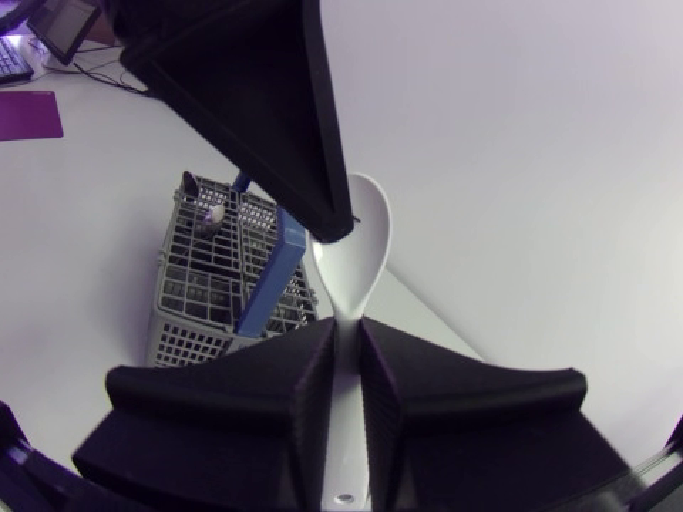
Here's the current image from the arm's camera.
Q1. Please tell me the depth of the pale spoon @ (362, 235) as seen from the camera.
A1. around 113 mm

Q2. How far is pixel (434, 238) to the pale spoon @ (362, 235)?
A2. around 618 mm

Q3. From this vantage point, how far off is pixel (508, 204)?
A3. around 602 mm

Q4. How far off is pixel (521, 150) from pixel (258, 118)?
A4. around 649 mm

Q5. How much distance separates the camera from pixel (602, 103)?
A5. around 444 mm

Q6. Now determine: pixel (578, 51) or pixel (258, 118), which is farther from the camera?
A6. pixel (578, 51)

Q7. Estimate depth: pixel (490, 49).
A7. around 533 mm

